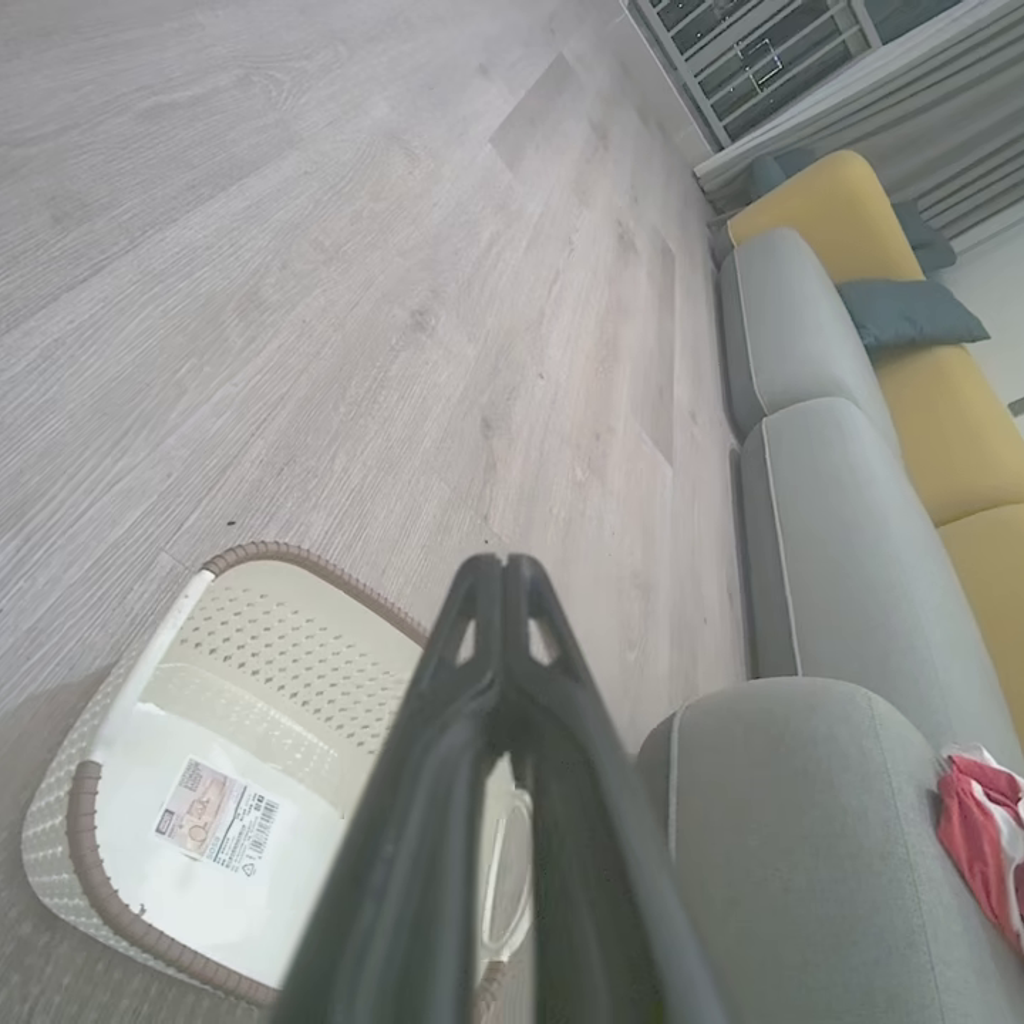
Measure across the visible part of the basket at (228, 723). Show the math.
True span ≈ 22.9 cm
Endpoints: (130, 956), (301, 551)
Span in pixels = sqrt((301 - 130)^2 + (956 - 551)^2) = 440 px
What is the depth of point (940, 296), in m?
2.786
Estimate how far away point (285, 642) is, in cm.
50.0
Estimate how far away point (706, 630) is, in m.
1.314
